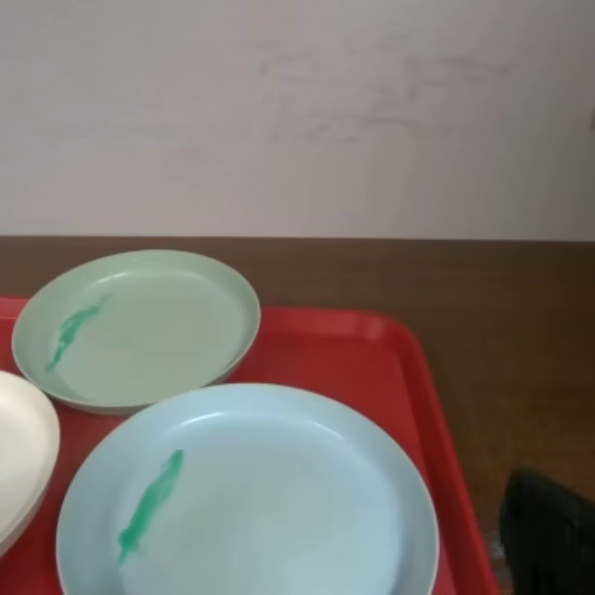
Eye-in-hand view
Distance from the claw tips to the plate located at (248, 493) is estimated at twenty-two centimetres.
